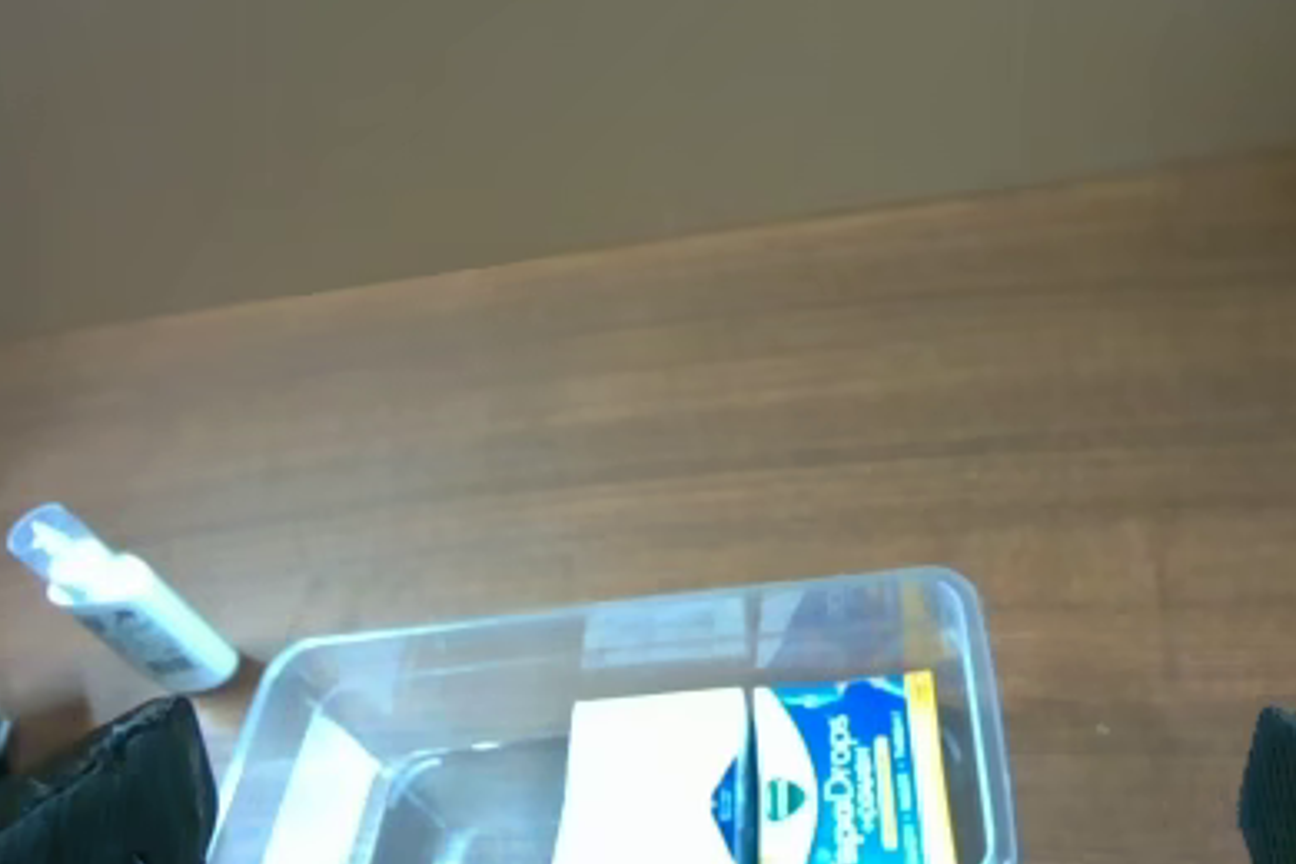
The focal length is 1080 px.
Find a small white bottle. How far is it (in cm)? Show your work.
Location: (111, 593)
Endpoints: (21, 523), (223, 679)
Span in the image = sqrt((223 - 21)**2 + (679 - 523)**2) = 255 px
Real span ~ 13.6 cm
Distance = focal length * real span / span in the image = 1080 * 13.6 / 255 = 57.6 cm
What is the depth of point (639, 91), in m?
0.71
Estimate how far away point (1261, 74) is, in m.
0.68
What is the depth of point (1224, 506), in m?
0.54
